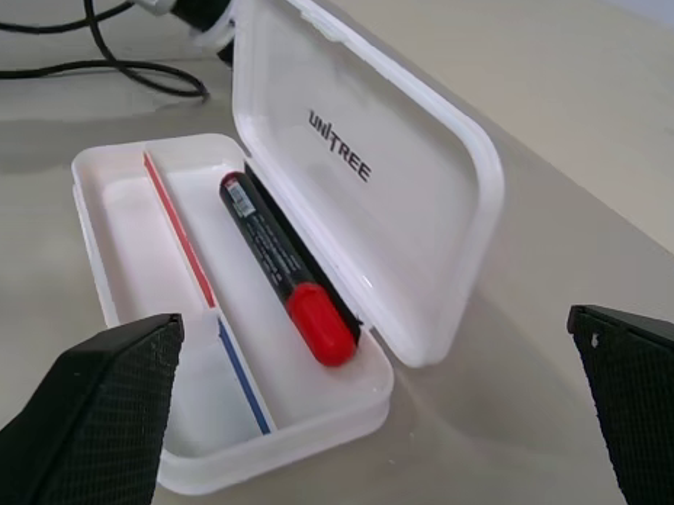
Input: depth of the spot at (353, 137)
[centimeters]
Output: 19.9 cm
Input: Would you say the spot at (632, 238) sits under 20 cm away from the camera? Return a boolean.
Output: false
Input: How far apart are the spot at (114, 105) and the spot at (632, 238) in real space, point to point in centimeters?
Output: 32.8 cm
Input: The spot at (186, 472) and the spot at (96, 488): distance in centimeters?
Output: 9.1 cm
